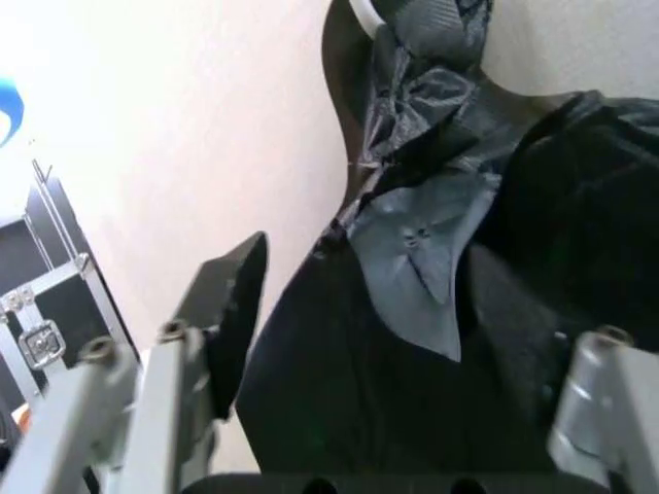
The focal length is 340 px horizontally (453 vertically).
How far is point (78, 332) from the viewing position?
85.8cm

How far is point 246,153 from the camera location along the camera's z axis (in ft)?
0.88

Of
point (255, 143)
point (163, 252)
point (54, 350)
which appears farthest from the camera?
point (54, 350)

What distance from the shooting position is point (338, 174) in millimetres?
220

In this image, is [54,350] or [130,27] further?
[54,350]

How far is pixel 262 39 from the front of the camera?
0.23m

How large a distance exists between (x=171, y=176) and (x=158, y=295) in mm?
170

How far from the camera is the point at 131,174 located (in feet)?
1.32

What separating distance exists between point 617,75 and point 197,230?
335 millimetres

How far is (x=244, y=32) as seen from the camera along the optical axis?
235 millimetres

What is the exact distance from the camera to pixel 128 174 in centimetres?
40.8

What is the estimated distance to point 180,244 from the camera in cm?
38.0

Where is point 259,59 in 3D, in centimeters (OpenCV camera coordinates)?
(-4.6, -9.9, 23.3)

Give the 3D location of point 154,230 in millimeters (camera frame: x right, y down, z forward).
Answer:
(-210, -17, 408)

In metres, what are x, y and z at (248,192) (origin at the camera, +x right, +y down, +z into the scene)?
(-0.065, -0.035, 0.282)

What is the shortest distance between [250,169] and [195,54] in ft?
0.28

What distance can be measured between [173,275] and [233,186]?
0.580ft

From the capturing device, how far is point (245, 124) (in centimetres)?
26.0

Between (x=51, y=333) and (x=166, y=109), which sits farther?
(x=51, y=333)

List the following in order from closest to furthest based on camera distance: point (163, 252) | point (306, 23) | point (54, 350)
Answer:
point (306, 23)
point (163, 252)
point (54, 350)

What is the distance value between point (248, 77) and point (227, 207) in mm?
97

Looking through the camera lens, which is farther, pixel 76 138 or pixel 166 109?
pixel 76 138
